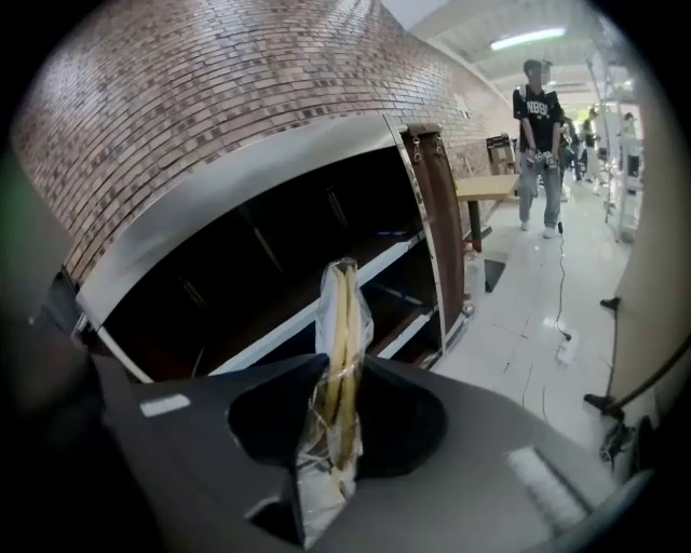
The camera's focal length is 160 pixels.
the surface at [416, 245] camera distance (millimeters): 462
the surface at [283, 177] distance from the surface at [377, 251] (millimeters): 287
farther from lens, the surface at [368, 259] or the surface at [486, 281]: surface at [486, 281]
camera range to the surface at [377, 251] (millimeters): 427
the surface at [283, 177] depth estimate (millimeters): 216
